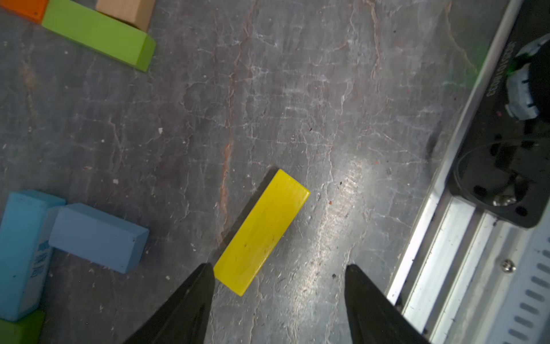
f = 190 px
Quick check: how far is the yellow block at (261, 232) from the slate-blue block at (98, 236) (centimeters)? 11.9 cm
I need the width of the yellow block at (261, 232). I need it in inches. 1.1 in
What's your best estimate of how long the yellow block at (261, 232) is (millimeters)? 88 mm
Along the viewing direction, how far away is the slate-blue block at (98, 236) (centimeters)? 13.9 cm
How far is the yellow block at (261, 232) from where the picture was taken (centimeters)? 14.0 cm
